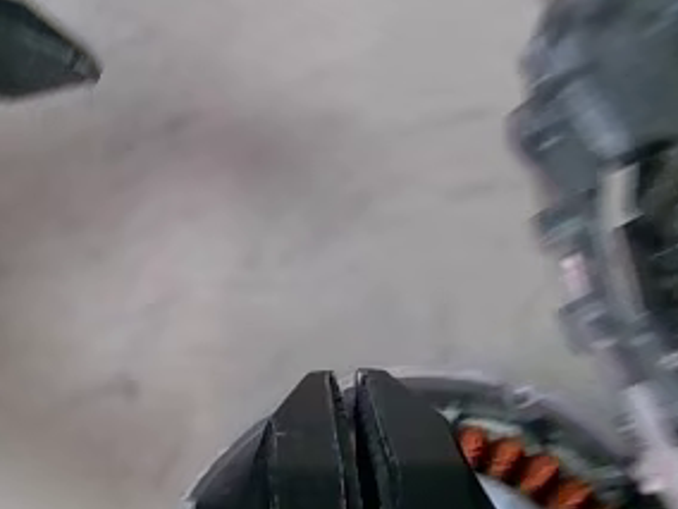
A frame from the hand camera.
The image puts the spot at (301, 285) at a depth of 8.4 in.
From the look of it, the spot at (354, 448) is 3.3 in from the camera.
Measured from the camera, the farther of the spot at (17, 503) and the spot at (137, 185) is the spot at (137, 185).
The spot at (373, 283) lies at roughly 8.3 in from the camera.
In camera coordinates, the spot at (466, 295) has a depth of 8.0 in.
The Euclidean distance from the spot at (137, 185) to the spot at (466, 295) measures 3.6 in.
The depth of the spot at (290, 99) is 9.1 in.
